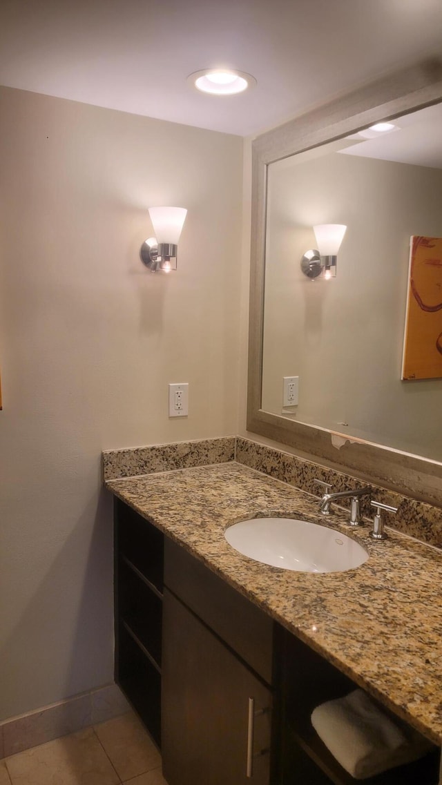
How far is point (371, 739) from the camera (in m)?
1.095
